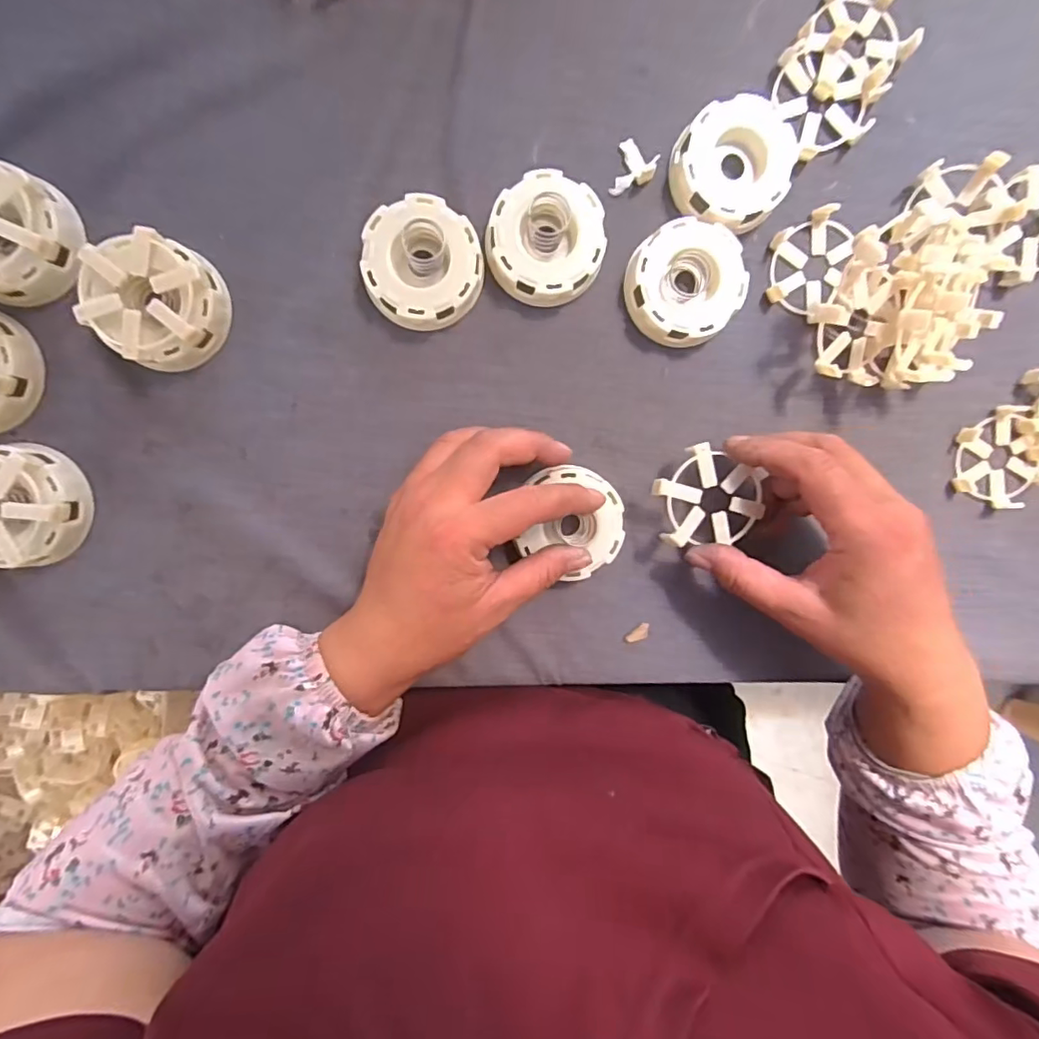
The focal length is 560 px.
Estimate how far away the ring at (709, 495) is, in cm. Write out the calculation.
Edges: (651, 493), (764, 493)
Physical span ≈ 6.4 cm
Span in pixels = 764 - 651 = 113 px
Distance from the camera = focal length * physical span / span in pixels = 560 * 6.4 / 113 = 31.7 cm
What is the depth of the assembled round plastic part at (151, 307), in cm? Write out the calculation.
Edges: (72, 306), (232, 306)
Physical span ≈ 8.4 cm
Span in pixels = 232 - 72 = 160 px
Distance from the camera = focal length * physical span / span in pixels = 560 * 8.4 / 160 = 29.4 cm
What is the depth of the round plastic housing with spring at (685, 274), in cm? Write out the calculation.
Edges: (684, 216), (684, 349)
Physical span ≈ 7.6 cm
Span in pixels = 349 - 216 = 133 px
Distance from the camera = focal length * physical span / span in pixels = 560 * 7.6 / 133 = 32.0 cm
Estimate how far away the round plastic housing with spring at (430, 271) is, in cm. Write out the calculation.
Edges: (422, 192), (422, 332)
Physical span ≈ 7.6 cm
Span in pixels = 332 - 192 = 140 px
Distance from the camera = focal length * physical span / span in pixels = 560 * 7.6 / 140 = 30.4 cm
